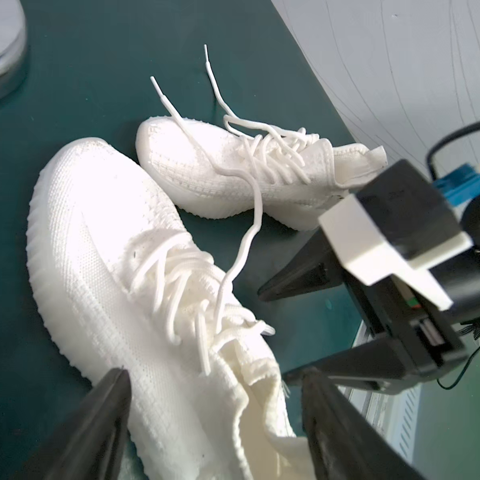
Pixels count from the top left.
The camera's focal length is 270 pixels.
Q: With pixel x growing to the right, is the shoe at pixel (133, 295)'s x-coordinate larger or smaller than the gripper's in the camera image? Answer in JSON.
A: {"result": "smaller"}
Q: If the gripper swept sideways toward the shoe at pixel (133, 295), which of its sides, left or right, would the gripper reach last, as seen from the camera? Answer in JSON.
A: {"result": "left"}
